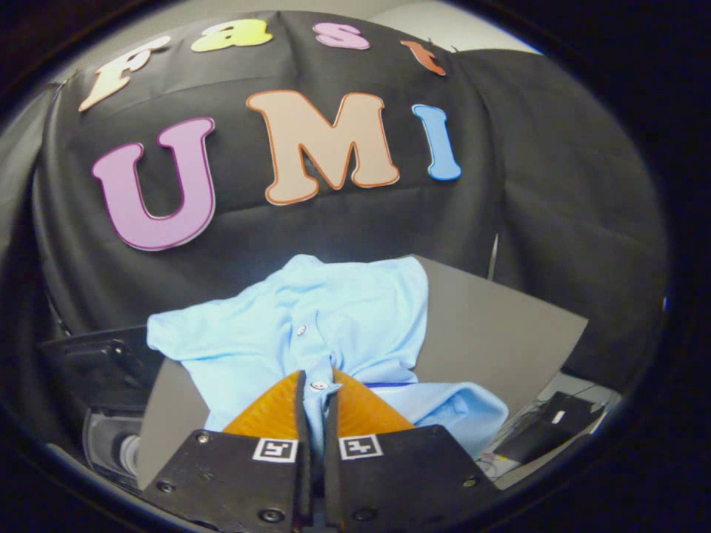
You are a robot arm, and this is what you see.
Tell me if the surface at (481, 231) is farther away than the surface at (227, 154). Return a boolean.

true

what is distance of the surface at (272, 99) to the camera

352 mm

Can you measure the surface at (217, 163) to the surface at (481, 231)?

814 mm

Compute the depth of the surface at (393, 434) in camera coordinates.

63 mm

